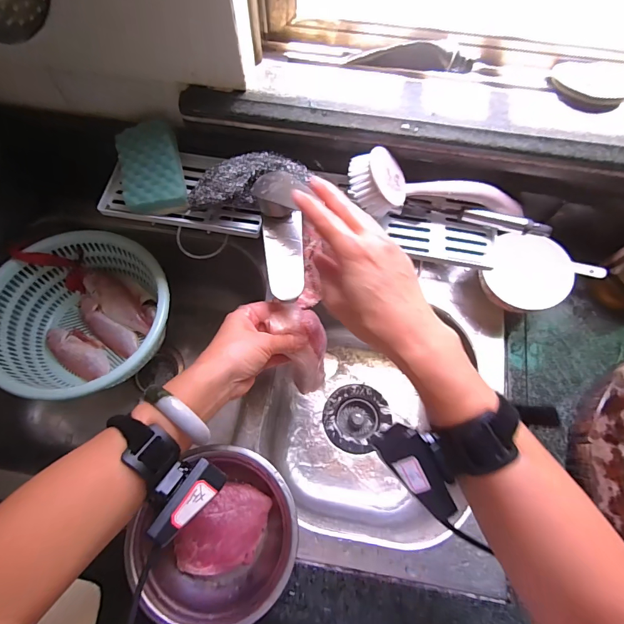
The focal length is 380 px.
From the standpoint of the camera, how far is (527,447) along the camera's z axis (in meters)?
0.25

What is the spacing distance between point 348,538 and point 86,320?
50.4cm

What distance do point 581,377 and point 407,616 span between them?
13.88 inches

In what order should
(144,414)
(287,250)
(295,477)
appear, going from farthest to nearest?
(295,477)
(287,250)
(144,414)

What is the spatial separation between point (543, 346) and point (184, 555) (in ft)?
1.63

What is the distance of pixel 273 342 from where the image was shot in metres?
0.38

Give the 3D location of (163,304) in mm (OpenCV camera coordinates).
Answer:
(-211, -9, 535)

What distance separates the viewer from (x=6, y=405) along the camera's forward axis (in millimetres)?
591

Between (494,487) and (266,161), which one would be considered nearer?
(494,487)

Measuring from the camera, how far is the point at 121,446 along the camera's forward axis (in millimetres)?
277

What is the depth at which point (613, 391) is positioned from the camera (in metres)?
0.44

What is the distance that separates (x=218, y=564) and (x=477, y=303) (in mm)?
450

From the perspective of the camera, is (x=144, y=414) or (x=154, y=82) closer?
(x=144, y=414)

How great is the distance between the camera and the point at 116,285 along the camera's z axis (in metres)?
0.60

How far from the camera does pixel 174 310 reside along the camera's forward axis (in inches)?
28.70

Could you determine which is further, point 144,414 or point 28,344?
point 28,344

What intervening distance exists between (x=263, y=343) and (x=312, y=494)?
32.0 cm

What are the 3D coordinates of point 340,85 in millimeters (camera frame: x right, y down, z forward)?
(32, -260, 451)

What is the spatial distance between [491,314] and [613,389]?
0.16 metres

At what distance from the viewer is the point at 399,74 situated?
0.46 m

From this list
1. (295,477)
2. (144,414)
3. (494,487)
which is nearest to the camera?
(494,487)

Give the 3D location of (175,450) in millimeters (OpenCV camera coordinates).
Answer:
(-110, 112, 298)

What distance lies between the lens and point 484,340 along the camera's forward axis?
512 mm
